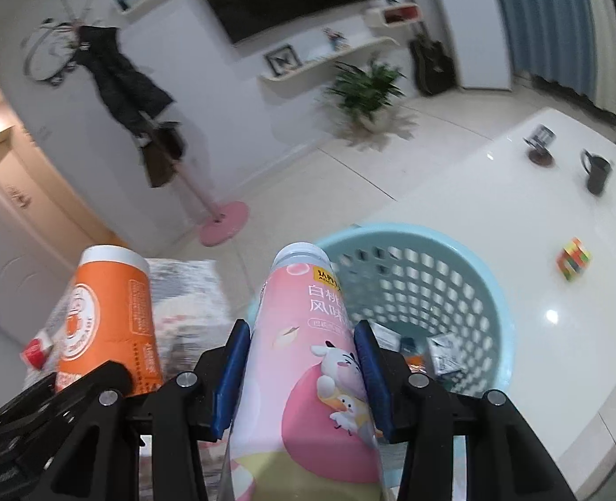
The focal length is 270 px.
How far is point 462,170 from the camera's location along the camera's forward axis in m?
0.664

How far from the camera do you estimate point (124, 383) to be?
0.103 metres

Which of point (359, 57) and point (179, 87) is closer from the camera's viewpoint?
point (179, 87)

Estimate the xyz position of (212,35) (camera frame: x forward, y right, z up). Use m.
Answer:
(1.172, -0.554, 1.280)

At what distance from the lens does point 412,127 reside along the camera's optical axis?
162.8 centimetres

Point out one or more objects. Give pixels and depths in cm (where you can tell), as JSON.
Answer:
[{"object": "potted plant", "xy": [367, 93], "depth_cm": 142.1}, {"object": "black mug", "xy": [596, 173]}, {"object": "pink bottle", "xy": [305, 373], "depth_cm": 8.5}, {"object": "colour cube", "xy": [574, 264]}, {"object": "white low table", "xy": [549, 222]}, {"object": "light blue laundry basket", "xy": [474, 276], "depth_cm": 22.6}]

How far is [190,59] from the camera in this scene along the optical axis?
1214 millimetres

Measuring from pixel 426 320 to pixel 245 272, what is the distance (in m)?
1.116

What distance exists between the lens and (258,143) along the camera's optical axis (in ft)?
5.673

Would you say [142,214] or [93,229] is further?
[93,229]

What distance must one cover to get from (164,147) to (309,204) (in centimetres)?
86.3

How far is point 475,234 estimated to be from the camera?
0.531 metres

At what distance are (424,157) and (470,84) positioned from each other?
1.131 meters

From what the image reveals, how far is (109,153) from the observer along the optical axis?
1307 mm

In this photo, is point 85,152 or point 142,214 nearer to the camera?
point 85,152

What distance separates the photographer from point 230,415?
75 millimetres

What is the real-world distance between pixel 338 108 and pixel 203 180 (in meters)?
1.072

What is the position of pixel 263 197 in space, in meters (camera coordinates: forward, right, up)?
(1.738, -0.285, 0.342)
